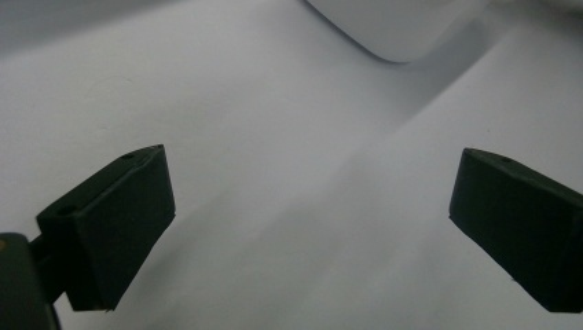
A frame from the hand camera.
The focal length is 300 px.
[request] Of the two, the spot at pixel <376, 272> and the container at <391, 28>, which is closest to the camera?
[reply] The spot at pixel <376, 272>.
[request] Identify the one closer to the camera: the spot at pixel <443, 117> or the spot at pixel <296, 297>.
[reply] The spot at pixel <296, 297>.
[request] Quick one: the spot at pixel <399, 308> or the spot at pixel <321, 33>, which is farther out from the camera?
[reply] The spot at pixel <321, 33>.
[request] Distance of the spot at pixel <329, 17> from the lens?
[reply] 183 mm.
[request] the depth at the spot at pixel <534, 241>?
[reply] 68 mm.
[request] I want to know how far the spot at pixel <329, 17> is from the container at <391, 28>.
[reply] 42 mm.
